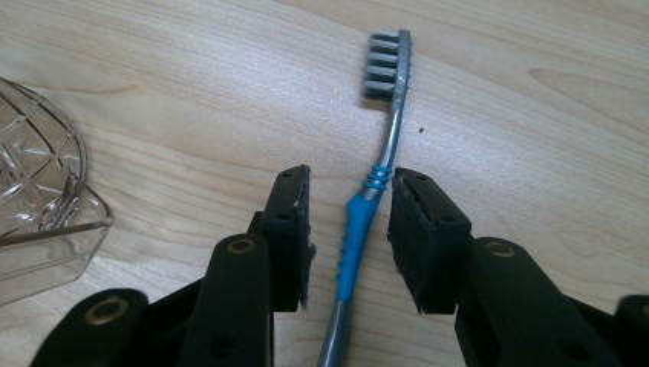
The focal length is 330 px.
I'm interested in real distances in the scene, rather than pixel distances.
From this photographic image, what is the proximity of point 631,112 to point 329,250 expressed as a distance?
135mm

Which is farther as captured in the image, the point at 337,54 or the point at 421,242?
the point at 337,54

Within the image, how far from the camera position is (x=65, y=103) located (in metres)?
0.140

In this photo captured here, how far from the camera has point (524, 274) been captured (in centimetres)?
6.3

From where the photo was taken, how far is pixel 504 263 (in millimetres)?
66

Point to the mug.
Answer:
(39,191)

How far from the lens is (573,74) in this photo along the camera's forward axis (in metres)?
0.137

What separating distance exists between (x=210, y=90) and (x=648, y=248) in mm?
185

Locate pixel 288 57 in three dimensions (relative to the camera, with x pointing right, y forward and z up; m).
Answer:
(-0.015, 0.140, 0.053)

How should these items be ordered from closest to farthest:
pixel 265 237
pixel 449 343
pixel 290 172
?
1. pixel 265 237
2. pixel 290 172
3. pixel 449 343

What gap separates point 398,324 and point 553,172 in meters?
0.087

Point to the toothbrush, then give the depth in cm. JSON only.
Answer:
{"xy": [358, 233], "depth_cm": 12.5}

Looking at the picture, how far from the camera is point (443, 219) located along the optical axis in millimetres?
74

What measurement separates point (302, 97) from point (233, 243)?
8.3cm

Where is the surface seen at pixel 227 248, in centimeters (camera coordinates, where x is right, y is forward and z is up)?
(-2.1, 7.1, -1.4)

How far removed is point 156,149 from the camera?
0.137 meters

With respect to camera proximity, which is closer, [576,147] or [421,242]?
[421,242]

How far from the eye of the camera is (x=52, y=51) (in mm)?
143

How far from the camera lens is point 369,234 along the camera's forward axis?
0.131 meters
